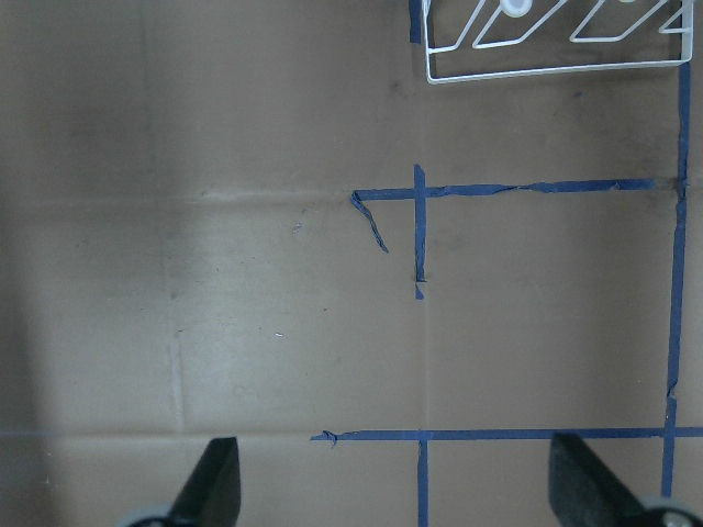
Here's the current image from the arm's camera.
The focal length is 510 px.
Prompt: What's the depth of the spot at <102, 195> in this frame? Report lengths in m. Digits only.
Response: 0.496

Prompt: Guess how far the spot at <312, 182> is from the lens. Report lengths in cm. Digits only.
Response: 48.3

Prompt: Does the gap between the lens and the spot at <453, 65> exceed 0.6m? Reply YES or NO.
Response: NO

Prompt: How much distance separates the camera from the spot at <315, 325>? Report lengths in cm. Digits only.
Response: 50.1

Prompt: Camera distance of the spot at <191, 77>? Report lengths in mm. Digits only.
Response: 476

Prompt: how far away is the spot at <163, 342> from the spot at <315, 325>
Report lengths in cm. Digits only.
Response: 15.5

